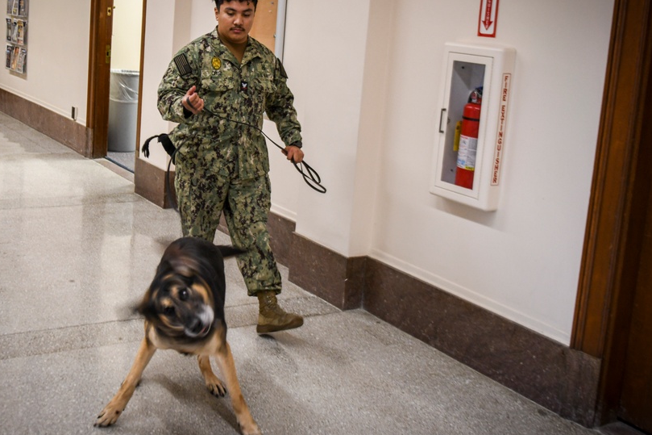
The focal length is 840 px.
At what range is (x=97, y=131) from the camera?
8.47 m

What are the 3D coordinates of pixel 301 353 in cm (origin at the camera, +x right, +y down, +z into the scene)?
(-12, 66, 409)

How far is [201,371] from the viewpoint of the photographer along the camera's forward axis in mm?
3672

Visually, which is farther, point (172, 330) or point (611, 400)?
point (611, 400)

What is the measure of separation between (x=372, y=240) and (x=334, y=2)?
4.37ft

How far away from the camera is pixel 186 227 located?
4043 mm

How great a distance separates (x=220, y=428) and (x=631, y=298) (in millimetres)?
1754

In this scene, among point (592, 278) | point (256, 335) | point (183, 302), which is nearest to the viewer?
point (183, 302)

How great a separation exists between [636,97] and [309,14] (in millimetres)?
2516

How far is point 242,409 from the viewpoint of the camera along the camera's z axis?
321 centimetres

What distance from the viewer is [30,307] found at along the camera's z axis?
14.3 feet

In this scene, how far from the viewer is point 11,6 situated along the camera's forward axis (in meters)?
10.8

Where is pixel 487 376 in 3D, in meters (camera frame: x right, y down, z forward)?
(0.75, 0.74, 3.97)

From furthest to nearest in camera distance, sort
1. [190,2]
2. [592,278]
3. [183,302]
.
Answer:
[190,2], [592,278], [183,302]

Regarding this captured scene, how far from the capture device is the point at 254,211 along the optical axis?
4070mm

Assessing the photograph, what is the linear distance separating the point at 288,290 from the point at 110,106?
4.86 metres

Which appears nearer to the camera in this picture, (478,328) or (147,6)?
(478,328)

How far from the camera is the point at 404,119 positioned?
442cm

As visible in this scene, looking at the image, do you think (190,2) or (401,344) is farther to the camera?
(190,2)

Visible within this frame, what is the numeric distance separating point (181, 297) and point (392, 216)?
203 cm

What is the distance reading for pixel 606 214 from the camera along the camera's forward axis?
11.1 feet

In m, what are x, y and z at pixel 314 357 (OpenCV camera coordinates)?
(-0.05, 0.67, 4.06)

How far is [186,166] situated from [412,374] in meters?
1.44
